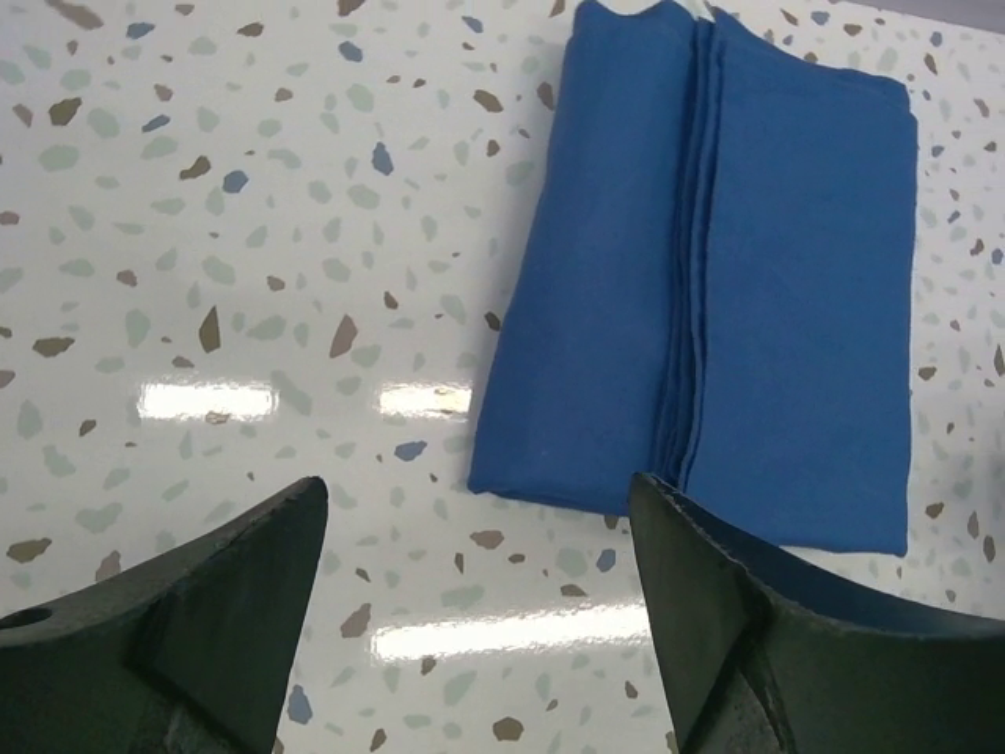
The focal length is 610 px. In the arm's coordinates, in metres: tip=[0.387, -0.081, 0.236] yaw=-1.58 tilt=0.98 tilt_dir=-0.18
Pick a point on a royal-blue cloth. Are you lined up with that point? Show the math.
Royal-blue cloth: at (707, 333)
Going straight down, the gripper lands at: (399, 465)
Gap right in the picture ≈ 0.157 m
Gap up in the picture ≈ 0.072 m
Picture right, in the arm's axes = (cos(yaw), sin(yaw)) = (cos(-1.58), sin(-1.58)) = (-0.009, -1.000)
Picture up, in the arm's axes = (-sin(yaw), cos(yaw)) = (1.000, -0.009)
Move = gap right × picture right + gap up × picture up = 0.157 × (-0.009, -1.000) + 0.072 × (1.000, -0.009) = (0.071, -0.158) m
New position = tip + move = (0.387, -0.081) + (0.071, -0.158) = (0.458, -0.239) m
Length of the move = √(0.071² + (-0.158)²) = 0.173 m
Lined up (within 0.02 m)? 0.173 ≥ 0.02, so no
